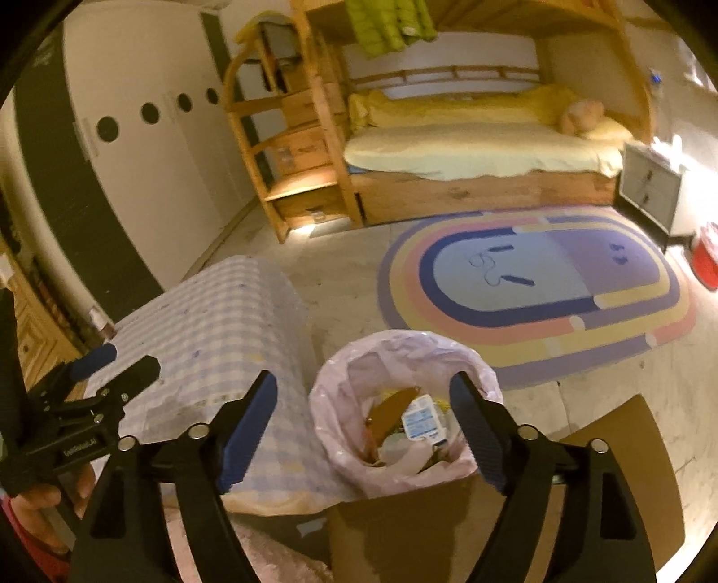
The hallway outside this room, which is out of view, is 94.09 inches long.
farther from camera: the spot at pixel 407,145 than the spot at pixel 429,127?
=> Nope
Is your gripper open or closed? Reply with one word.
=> Open
i need the depth for the lined bin located at 332,403
=> About 0.41 m
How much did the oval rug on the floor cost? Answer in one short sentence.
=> I can't tell the rug's price from a photo.
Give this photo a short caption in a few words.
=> Bedroom with a wooden bunk bed
Is the spot at pixel 356,125 nearer than 1 m to the camera or not?
=> Nope
What's the depth to the blue-and-white carton located at 419,422?
=> About 0.47 m
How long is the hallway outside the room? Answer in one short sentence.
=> The hallway is 94.09 inches long.
